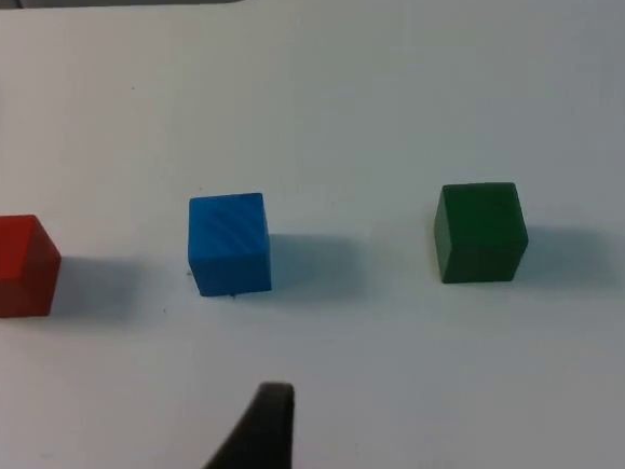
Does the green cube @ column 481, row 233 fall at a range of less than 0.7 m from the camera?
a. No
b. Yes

b. Yes

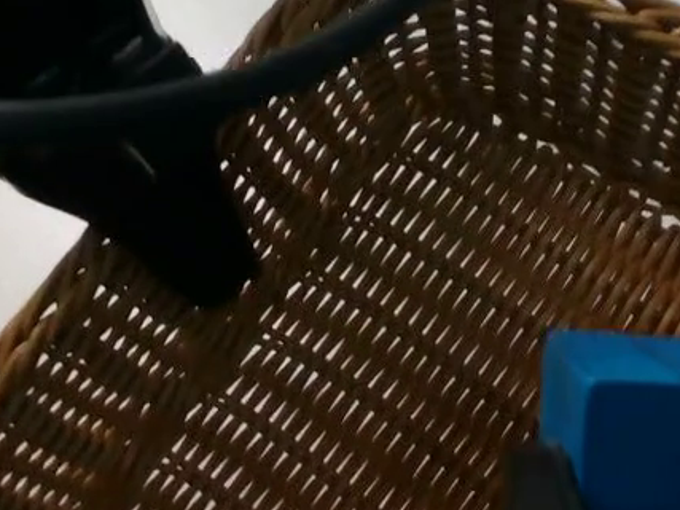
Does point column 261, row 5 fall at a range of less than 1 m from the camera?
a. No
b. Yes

b. Yes

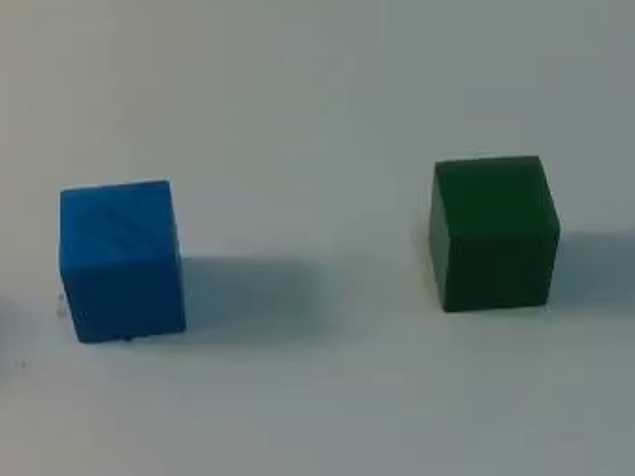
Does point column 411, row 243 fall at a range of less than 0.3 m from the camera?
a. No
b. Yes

a. No

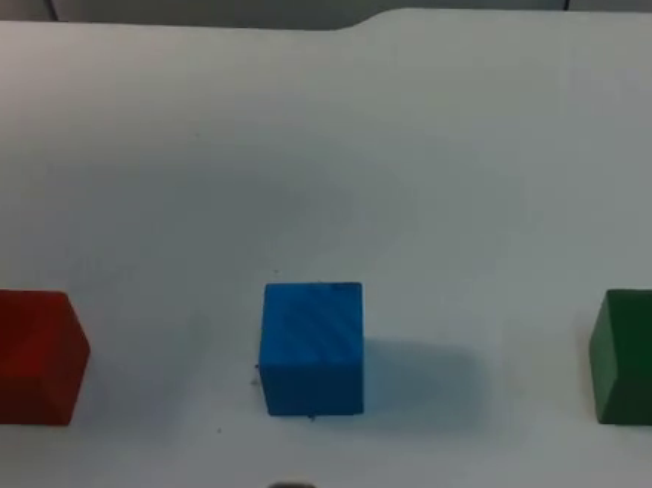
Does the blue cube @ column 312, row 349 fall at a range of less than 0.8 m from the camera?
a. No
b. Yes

b. Yes

